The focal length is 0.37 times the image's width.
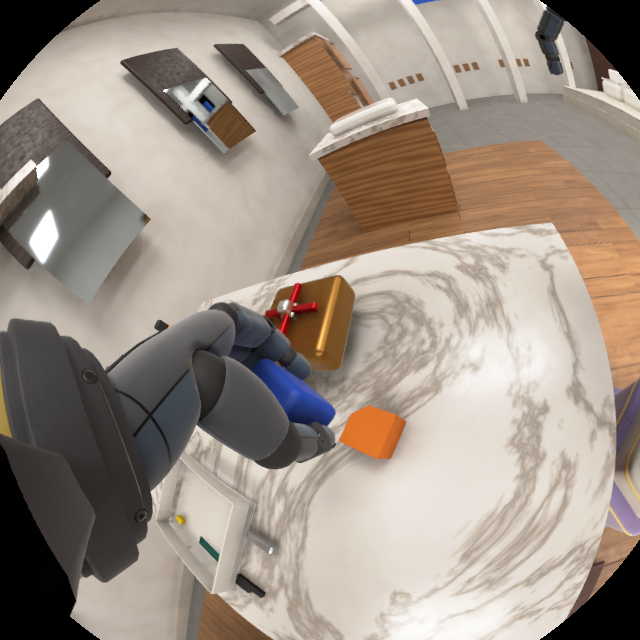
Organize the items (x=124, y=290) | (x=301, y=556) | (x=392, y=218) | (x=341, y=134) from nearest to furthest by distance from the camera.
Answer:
(x=301, y=556) < (x=124, y=290) < (x=341, y=134) < (x=392, y=218)

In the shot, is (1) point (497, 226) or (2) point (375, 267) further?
(1) point (497, 226)

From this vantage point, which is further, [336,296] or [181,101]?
[181,101]

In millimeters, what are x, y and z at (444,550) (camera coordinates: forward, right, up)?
(118, 116, -215)

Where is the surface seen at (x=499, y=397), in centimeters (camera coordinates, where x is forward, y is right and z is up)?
(17.5, 17.8, -7.7)

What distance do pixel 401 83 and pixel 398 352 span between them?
244.06 inches

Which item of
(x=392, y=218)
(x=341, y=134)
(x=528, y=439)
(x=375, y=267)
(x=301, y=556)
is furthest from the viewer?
(x=392, y=218)

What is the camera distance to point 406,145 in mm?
1123

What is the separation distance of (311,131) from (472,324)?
433.0 centimetres

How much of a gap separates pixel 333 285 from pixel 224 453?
0.327 m

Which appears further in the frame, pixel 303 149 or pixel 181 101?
pixel 303 149

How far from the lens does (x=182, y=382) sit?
53 millimetres

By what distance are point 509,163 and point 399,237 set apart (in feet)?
4.890

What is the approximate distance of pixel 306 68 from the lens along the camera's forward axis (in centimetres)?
154.4

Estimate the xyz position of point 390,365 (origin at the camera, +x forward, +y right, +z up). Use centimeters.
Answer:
(26.7, 8.4, -5.4)

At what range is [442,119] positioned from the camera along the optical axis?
2631mm

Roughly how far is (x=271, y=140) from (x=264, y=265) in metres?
1.743

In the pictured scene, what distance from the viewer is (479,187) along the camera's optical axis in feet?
4.608

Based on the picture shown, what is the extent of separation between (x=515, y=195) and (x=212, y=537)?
7.579 feet

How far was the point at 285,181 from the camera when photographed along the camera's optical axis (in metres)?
2.461

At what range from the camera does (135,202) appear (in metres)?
1.112

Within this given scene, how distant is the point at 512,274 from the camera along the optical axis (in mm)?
224

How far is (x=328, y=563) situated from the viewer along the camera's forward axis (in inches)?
6.27
